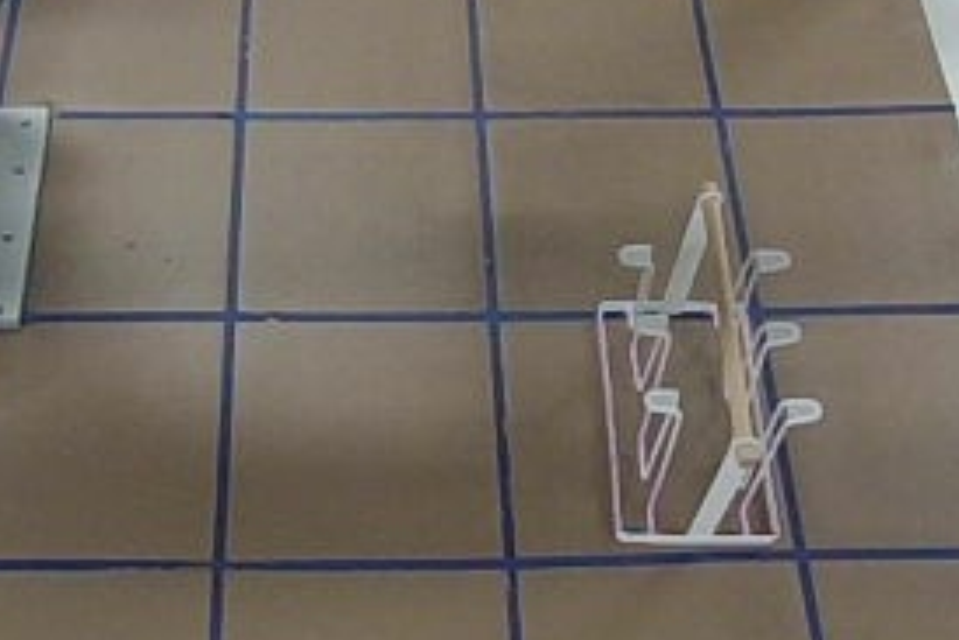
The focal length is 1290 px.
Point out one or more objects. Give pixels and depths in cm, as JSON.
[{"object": "white wire cup rack", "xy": [694, 431], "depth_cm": 111.7}]
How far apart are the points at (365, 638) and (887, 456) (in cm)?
47.7
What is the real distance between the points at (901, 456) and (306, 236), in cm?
56.7
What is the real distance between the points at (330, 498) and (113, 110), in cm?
48.4
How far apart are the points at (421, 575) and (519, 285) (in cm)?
30.0
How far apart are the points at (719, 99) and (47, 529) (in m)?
0.78
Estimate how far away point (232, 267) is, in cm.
121.2
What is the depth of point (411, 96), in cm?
131.3
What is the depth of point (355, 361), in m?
1.16
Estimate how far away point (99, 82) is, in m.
1.32
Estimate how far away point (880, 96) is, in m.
1.31
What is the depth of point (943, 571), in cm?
105.4
